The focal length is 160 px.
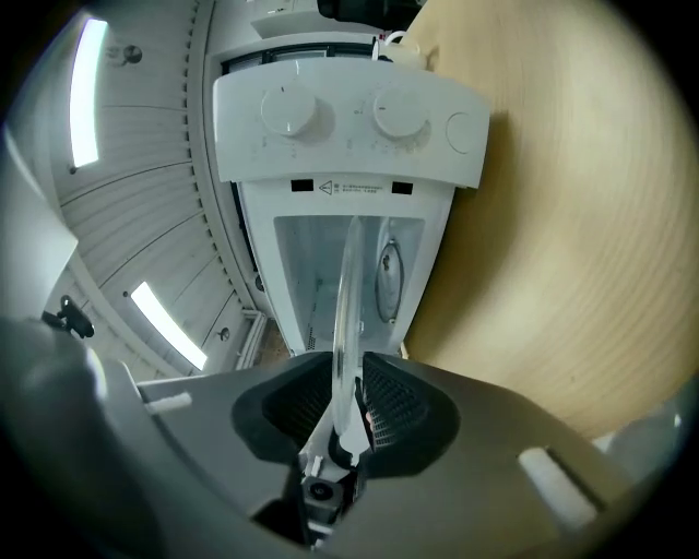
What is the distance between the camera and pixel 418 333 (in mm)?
293

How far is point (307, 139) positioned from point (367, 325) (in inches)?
14.91

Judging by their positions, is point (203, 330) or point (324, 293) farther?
point (203, 330)

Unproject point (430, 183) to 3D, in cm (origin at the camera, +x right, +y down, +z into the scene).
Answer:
(8.4, -9.7, 14.8)

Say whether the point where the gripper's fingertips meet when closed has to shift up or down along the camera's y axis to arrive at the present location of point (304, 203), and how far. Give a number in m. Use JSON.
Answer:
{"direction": "up", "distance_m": 0.130}

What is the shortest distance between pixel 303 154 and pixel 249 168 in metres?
0.047

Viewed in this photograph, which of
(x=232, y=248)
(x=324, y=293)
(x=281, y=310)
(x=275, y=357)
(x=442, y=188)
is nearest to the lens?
(x=442, y=188)

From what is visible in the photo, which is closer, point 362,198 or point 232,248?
point 362,198

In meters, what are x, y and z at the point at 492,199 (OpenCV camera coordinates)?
(0.136, -0.075, 0.120)

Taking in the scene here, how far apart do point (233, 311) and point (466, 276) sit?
331.3 centimetres

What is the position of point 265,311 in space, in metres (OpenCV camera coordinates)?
(-1.732, 0.713, 3.144)

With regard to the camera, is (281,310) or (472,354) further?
(281,310)

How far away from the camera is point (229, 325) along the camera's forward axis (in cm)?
242.2

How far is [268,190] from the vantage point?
0.148 metres

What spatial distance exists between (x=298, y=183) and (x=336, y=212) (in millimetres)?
49

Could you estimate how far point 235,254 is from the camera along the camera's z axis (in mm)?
2327

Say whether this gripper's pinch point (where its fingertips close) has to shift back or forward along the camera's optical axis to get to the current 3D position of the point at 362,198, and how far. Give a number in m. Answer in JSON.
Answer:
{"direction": "forward", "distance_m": 0.053}

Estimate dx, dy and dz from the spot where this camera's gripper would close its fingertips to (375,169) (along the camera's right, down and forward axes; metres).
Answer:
(0.027, -0.139, 0.010)

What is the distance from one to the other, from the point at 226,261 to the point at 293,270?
9.050 ft

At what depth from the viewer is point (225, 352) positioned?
221.7 cm

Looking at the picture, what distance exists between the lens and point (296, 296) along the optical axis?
0.881ft

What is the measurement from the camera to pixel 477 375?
5.54 inches

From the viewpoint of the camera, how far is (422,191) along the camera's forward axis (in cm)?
15.5

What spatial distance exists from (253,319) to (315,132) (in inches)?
145.78

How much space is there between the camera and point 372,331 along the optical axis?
1.246 feet

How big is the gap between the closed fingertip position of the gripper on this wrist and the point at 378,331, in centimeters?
29.2

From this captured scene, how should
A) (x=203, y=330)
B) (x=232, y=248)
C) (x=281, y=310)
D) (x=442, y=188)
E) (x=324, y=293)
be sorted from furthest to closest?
(x=232, y=248)
(x=203, y=330)
(x=324, y=293)
(x=281, y=310)
(x=442, y=188)
